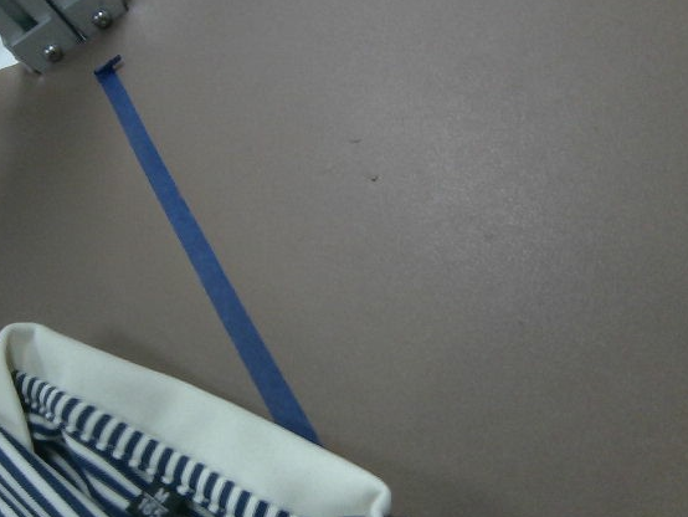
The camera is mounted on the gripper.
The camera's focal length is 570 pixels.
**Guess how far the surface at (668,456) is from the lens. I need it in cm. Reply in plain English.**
The camera is separated from the surface at (668,456) by 15.7 cm.

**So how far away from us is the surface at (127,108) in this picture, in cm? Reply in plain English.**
The surface at (127,108) appears at a camera distance of 28.6 cm.

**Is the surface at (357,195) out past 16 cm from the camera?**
Yep

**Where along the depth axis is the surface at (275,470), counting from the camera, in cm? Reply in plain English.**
From the viewpoint of this photo, the surface at (275,470) is 17.5 cm away.

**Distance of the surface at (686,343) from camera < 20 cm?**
Yep

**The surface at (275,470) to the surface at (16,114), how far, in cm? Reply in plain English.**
The straight-line distance between the surface at (275,470) and the surface at (16,114) is 25.5 cm.

